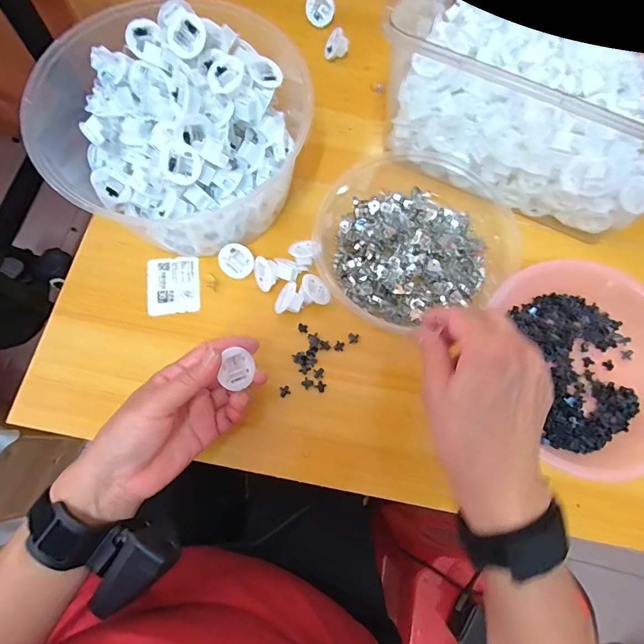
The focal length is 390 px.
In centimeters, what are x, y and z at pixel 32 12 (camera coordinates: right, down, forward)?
(-43.1, -45.9, 61.9)

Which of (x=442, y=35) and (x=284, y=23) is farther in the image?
(x=284, y=23)

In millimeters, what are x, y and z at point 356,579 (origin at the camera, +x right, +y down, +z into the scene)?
(38, 281, 414)

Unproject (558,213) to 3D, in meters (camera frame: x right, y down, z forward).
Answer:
(0.239, -0.109, 0.396)

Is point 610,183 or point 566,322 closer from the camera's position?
point 610,183

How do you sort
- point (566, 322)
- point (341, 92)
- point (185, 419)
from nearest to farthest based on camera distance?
point (185, 419) < point (566, 322) < point (341, 92)

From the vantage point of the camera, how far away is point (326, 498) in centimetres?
40.2

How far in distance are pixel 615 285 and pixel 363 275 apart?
0.790ft

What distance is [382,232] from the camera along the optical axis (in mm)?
392

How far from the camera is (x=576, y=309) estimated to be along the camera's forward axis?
383 mm

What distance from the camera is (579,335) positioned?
0.377 metres

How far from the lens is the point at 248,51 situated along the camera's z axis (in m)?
0.379

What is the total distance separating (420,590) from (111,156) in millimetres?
622

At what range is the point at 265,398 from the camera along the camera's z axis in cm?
35.3

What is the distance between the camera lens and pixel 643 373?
1.176 ft

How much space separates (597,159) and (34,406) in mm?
544

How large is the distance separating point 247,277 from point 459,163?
24.3 cm

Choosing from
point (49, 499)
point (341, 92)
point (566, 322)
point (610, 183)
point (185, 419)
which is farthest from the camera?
point (341, 92)

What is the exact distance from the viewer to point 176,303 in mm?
381

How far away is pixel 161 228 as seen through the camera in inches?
14.93

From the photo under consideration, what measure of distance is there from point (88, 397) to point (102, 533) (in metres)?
0.140

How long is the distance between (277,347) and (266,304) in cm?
4.4

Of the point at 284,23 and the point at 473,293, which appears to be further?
the point at 284,23
